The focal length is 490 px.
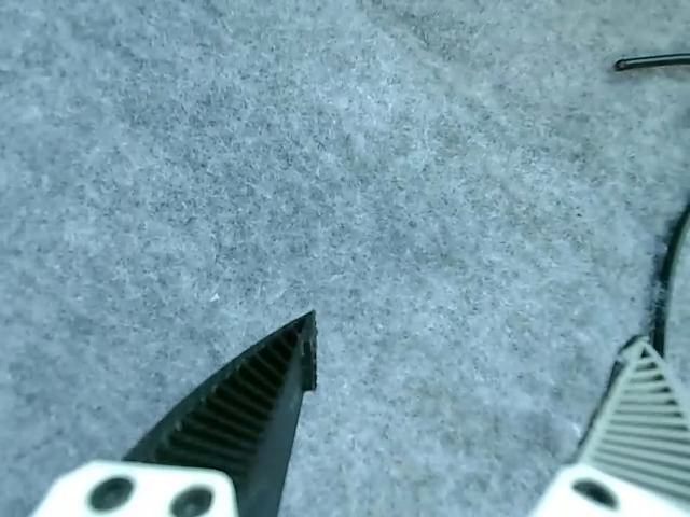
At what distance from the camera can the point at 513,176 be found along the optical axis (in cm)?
16.1

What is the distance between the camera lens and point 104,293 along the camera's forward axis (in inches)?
5.78

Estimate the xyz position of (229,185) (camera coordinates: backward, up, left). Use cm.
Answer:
(-15.4, 2.4, 3.7)

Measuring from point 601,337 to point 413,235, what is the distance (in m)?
0.068

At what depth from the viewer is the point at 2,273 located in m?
0.143

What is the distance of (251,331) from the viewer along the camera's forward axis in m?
0.148

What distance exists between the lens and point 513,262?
0.157 metres

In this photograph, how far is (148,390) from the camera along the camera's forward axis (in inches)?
5.72

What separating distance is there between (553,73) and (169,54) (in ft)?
0.422

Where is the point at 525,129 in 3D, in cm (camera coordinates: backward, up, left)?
(-16.4, 4.4, -6.0)

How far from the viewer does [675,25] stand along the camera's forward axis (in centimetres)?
17.4

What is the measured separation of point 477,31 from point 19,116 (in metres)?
0.152

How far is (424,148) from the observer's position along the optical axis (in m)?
0.161

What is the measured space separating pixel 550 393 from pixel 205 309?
11.0cm
